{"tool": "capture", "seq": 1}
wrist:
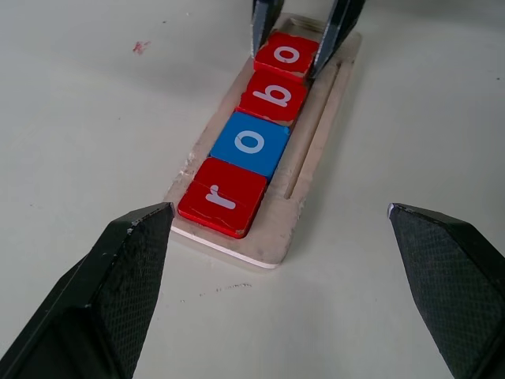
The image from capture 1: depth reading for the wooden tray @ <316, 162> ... 15.4 centimeters.
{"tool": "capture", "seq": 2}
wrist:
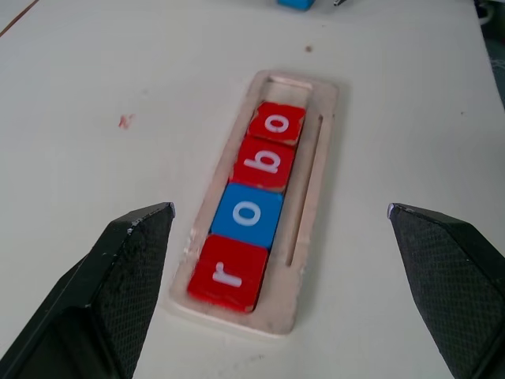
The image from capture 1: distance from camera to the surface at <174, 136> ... 16.0 centimeters.
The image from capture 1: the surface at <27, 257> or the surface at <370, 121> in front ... The surface at <27, 257>.
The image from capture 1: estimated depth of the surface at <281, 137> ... 15.3 centimeters.
